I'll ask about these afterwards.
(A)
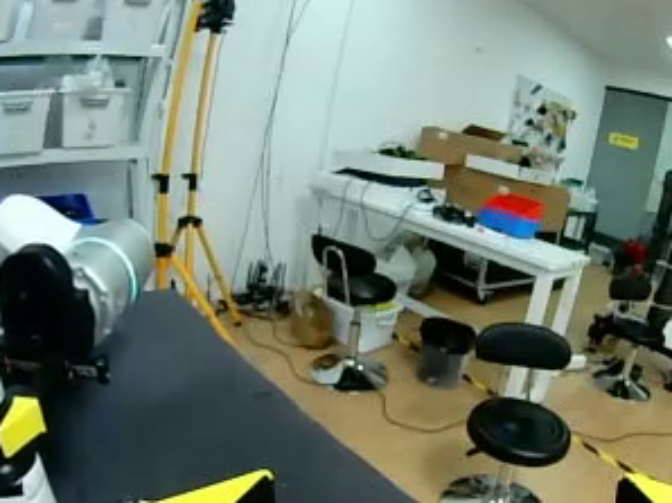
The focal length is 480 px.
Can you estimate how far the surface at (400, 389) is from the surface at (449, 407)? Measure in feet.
0.8

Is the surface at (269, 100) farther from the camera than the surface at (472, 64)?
No.

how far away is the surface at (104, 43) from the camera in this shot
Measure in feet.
5.3

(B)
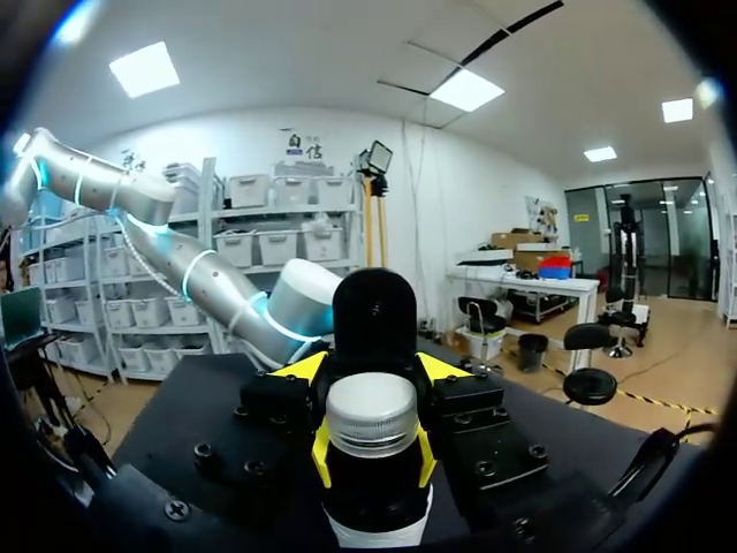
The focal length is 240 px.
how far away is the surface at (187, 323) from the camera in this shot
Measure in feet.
4.3

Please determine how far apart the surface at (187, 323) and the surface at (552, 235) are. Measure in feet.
17.9

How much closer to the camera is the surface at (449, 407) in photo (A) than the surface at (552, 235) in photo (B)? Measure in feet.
5.8

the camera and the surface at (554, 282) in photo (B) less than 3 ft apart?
No.

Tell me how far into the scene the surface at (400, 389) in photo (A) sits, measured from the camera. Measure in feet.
6.9

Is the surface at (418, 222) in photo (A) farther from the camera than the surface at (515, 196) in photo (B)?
No.

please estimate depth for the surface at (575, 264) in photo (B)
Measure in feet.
9.6

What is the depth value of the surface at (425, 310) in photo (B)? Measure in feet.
8.8

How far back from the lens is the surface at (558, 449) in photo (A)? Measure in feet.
3.7

